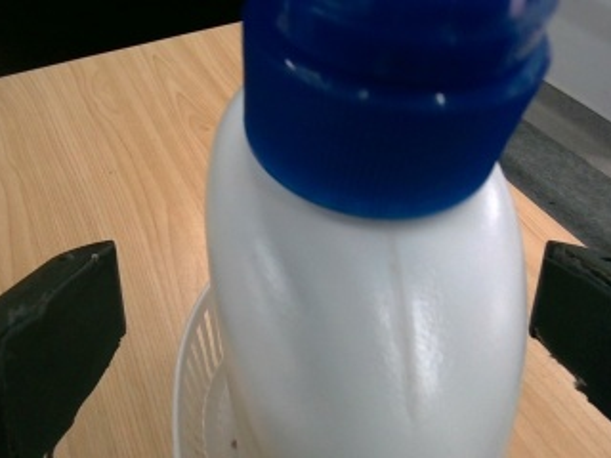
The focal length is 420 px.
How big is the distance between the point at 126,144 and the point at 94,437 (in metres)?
0.234

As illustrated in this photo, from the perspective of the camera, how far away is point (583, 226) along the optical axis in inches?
43.48

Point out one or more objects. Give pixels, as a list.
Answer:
- bottle [363, 249]
- blue cap [392, 105]

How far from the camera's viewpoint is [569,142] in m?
1.301

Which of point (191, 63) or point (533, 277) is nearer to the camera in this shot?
point (533, 277)

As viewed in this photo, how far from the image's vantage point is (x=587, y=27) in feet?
4.021

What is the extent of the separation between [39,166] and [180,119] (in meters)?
0.124

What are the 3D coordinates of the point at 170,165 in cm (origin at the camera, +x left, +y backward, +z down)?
(11.2, -34.1, -5.3)

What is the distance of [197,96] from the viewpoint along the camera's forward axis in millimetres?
400

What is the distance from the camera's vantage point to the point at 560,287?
0.081m

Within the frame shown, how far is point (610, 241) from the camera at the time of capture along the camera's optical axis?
1079 mm

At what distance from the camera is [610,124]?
1.267m

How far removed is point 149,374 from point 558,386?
24.4 cm

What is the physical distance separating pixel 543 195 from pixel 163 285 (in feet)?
3.823

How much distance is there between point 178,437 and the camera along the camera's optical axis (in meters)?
0.133

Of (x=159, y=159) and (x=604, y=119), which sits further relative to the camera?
(x=604, y=119)

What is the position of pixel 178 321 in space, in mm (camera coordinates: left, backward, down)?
(80, -260, 59)

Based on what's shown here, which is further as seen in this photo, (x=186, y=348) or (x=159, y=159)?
(x=159, y=159)
